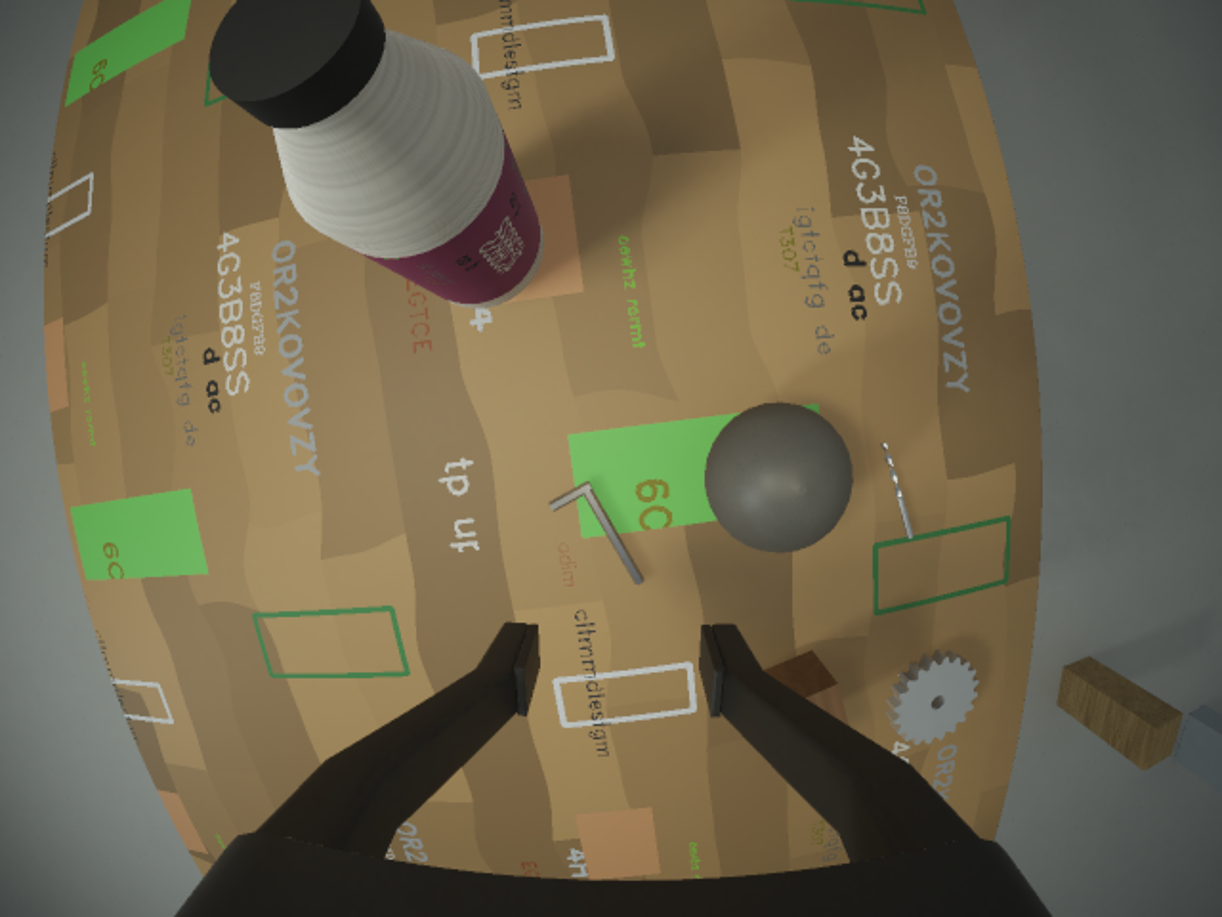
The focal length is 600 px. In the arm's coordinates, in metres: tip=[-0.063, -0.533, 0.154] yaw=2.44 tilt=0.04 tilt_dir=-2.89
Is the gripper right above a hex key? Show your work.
Hex key: at (604, 524)
Where the gripper would land: (614, 544)
Error right in the image ≈ -0.005 m
Error up in the image ≈ 0.009 m
Image right, in the arm's axes = (cos(yaw), sin(yaw)) = (cos(2.44), sin(2.44)) = (-0.764, 0.645)
Image up, in the arm's axes = (-sin(yaw), cos(yaw)) = (-0.645, -0.764)
Move = error right × image right + error up × image up = -0.005 × (-0.764, 0.645) + 0.009 × (-0.645, -0.764) = (-0.002, -0.010) m
Target = tip + move = (-0.063, -0.533) + (-0.002, -0.010) = (-0.065, -0.543) m
Length of the move = √((-0.002)² + (-0.010)²) = 0.010 m
Lined up (within 0.02 m)? 0.010 < 0.02, so yes
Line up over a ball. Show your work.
Ball: at (778, 478)
Where the gripper would land: (614, 544)
Error right in the image ≈ 0.055 m
Error up in the image ≈ 0.037 m
Image right, in the arm's axes = (cos(yaw), sin(yaw)) = (cos(2.44), sin(2.44)) = (-0.764, 0.645)
Image up, in the arm's axes = (-sin(yaw), cos(yaw)) = (-0.645, -0.764)
Move = error right × image right + error up × image up = 0.055 × (-0.764, 0.645) + 0.037 × (-0.645, -0.764) = (-0.066, 0.007) m
Target = tip + move = (-0.063, -0.533) + (-0.066, 0.007) = (-0.129, -0.526) m
Length of the move = √((-0.066)² + 0.007²) = 0.066 m
Lined up to begin with (within 0.02 m)? 0.066 ≥ 0.02, so no
